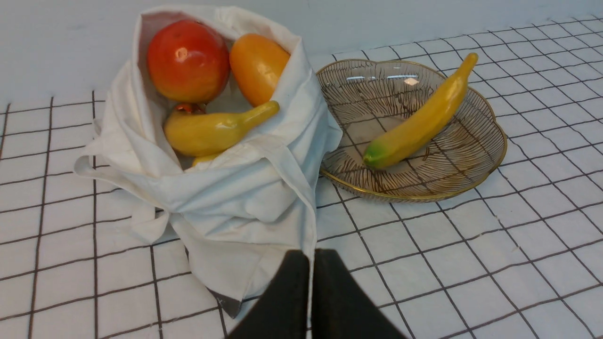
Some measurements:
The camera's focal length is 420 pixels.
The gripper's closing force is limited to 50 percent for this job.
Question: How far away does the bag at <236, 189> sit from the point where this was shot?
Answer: 35.1 cm

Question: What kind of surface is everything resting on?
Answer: Everything is resting on a white surface with a grid of dark lines, like tiles.

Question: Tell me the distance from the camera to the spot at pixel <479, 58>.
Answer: 65.9 cm

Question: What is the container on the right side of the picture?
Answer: A round wire basket

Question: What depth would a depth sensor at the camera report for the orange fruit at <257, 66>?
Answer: 37.9 cm

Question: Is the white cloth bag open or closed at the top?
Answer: Open

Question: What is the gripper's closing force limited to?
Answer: The gripper's closing force is limited to 50 percent.

